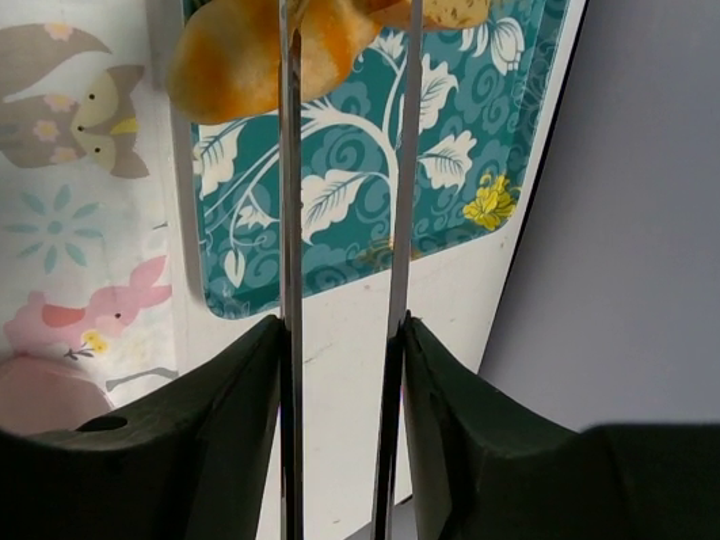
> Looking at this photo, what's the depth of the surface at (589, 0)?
It's roughly 40.2 cm from the lens.
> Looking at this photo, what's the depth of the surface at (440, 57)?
It's roughly 31.6 cm from the lens.
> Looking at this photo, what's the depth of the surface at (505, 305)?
It's roughly 55.1 cm from the lens.
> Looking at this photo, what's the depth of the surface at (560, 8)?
It's roughly 35.3 cm from the lens.
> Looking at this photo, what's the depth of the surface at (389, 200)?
It's roughly 35.0 cm from the lens.
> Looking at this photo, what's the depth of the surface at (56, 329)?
It's roughly 25.1 cm from the lens.
